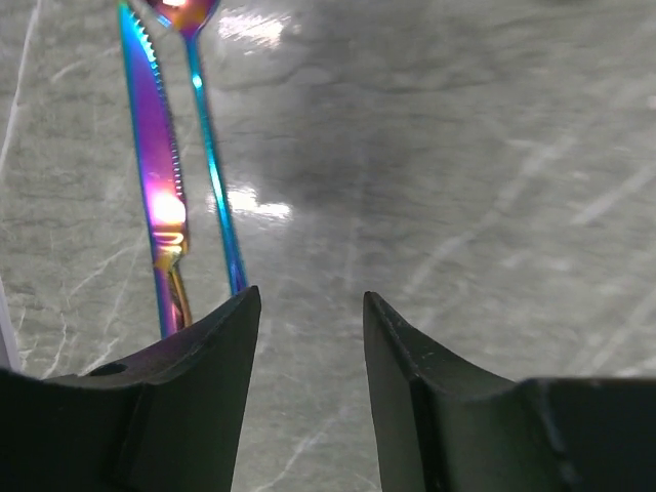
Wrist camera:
- Are the robot's fingers to the left of the round-bowled spoon at pixel (x=188, y=15)? True or false?
- false
- Relative to the round-bowled spoon at pixel (x=188, y=15), where is the iridescent knife at pixel (x=156, y=146) along the camera's left/right, up/down and forward/back axes? Answer in cm.
- left 2.3cm, then down 4.9cm, then forward 2.4cm
